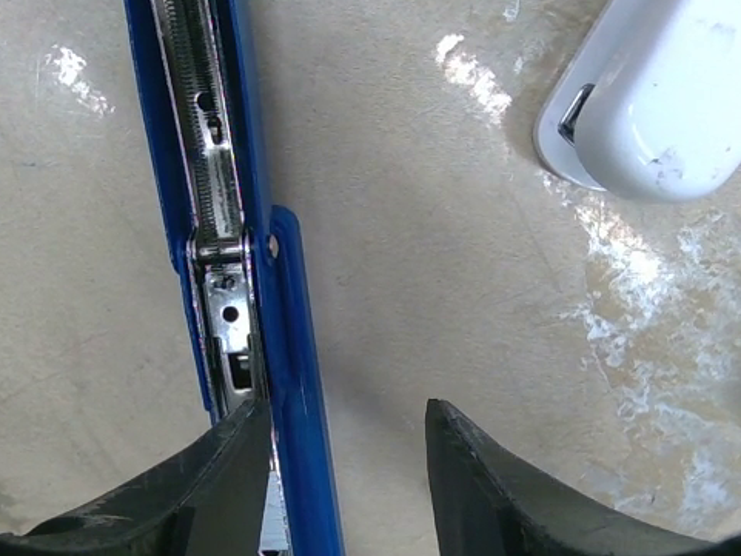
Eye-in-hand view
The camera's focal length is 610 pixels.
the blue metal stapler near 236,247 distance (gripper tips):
4.8 cm
